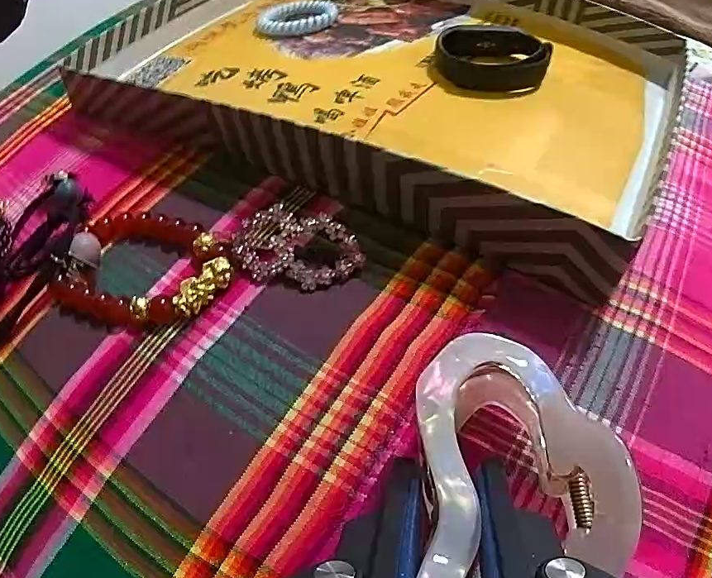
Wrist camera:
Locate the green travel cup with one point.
not visible
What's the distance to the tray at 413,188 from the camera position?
17 centimeters
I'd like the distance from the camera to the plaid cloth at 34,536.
13 centimeters
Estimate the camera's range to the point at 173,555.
12 centimeters
